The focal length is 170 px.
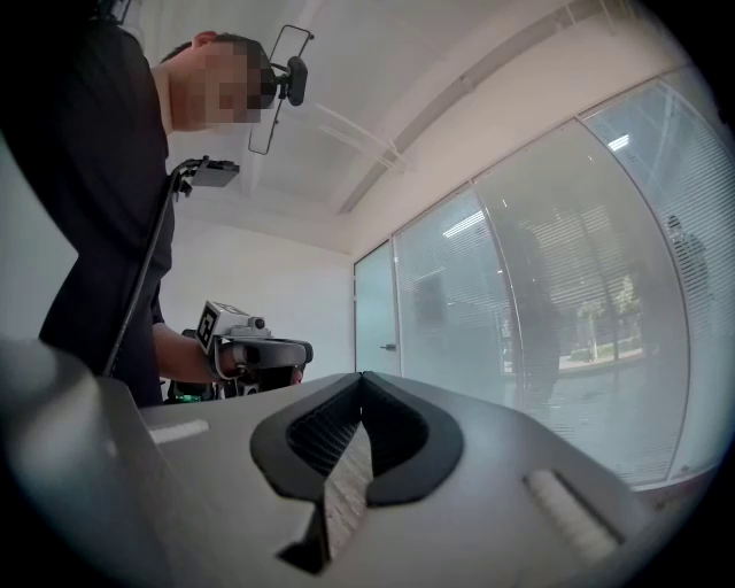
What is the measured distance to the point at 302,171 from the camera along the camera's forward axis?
2071 mm

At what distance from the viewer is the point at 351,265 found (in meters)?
2.585

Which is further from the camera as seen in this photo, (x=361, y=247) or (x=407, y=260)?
(x=361, y=247)

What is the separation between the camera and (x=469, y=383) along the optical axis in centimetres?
100.2

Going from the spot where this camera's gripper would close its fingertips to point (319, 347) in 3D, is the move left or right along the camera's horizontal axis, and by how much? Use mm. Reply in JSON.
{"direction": "left", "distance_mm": 547}

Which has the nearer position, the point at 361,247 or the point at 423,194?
the point at 423,194

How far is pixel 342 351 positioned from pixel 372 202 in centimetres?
211.9

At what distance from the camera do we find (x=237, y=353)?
0.175m

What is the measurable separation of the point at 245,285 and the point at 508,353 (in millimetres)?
2512

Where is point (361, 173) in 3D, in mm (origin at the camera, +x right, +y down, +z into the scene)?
(-53, -1558, 2105)

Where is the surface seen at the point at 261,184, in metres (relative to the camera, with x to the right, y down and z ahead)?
(-1.527, -1.539, 2.106)

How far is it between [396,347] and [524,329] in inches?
41.99

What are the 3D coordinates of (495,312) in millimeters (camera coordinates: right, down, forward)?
(833, 155, 951)

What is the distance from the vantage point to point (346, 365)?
2.107 meters

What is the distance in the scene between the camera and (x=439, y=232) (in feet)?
4.631

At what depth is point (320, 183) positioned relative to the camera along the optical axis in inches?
90.06

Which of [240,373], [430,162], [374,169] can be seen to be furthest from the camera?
[374,169]

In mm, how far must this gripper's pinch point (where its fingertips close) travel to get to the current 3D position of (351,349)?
2230

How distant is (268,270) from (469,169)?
7.761 feet

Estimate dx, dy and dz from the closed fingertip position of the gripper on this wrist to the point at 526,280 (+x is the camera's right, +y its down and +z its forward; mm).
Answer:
(952, -99, 692)

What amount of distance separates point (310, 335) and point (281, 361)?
1.994m

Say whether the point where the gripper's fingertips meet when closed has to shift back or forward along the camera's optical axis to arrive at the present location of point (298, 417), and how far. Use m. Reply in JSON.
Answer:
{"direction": "back", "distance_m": 0.051}

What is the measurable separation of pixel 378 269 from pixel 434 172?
1.214 m

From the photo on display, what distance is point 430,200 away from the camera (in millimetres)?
1498

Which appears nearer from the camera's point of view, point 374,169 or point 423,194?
point 423,194

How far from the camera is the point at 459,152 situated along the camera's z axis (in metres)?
1.231

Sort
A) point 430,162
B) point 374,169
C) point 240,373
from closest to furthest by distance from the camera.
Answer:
1. point 240,373
2. point 430,162
3. point 374,169
